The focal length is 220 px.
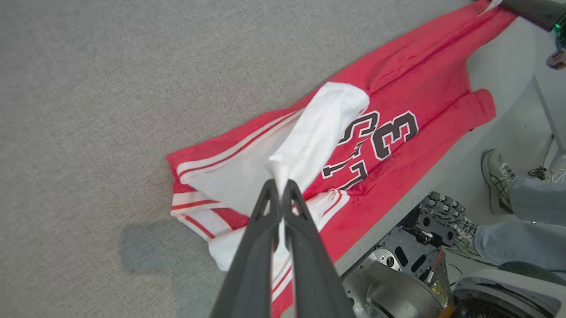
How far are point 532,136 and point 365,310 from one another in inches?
56.74

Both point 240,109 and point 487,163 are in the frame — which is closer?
point 240,109

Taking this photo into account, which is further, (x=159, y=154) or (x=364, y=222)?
(x=364, y=222)

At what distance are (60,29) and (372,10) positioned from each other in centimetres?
34.1

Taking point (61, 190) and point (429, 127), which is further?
point (429, 127)

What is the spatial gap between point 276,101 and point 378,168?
0.453 ft

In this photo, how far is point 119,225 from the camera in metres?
0.180

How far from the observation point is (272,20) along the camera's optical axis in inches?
9.59

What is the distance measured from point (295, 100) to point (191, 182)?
0.444ft

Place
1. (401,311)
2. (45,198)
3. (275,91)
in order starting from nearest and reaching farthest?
1. (45,198)
2. (275,91)
3. (401,311)

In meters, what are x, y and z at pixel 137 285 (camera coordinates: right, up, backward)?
(-0.123, -0.108, -0.182)

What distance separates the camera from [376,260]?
0.501 metres

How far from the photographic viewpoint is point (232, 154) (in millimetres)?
199

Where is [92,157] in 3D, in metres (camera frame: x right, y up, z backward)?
(-0.153, 0.001, -0.177)

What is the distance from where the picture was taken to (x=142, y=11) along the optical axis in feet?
0.658

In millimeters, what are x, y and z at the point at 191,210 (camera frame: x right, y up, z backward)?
(-78, -44, -189)

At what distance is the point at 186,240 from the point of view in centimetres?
19.8

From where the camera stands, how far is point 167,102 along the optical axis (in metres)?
0.200

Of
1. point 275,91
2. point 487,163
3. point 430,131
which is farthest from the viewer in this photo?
point 487,163

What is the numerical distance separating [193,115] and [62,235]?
14.0 centimetres

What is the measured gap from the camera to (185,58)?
0.685ft

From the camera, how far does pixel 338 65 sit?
0.890 ft

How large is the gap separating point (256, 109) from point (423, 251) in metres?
0.608
